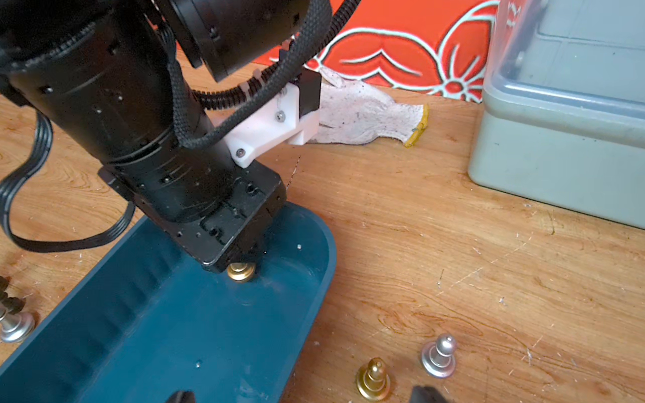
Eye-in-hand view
Out of the surface at x=402, y=286 and the surface at x=405, y=362, which is closer in? The surface at x=405, y=362
Camera-to-surface at x=475, y=177 range? 37.8 centimeters
Estimate depth: the surface at x=640, y=216. 33.1 centimeters
How far is the surface at x=91, y=252 located from the surface at x=405, y=362? 31.8 centimeters
what is distance of the surface at x=237, y=309 to the camera 28.9 centimeters
Need depth of the surface at x=91, y=252 from the camera. 33.5 centimeters
What's the depth to the surface at x=477, y=276? 31.4 centimeters
